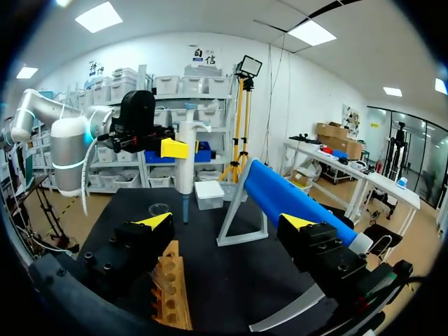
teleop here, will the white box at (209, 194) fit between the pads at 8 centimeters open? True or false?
False
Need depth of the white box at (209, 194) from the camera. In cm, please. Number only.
56.2
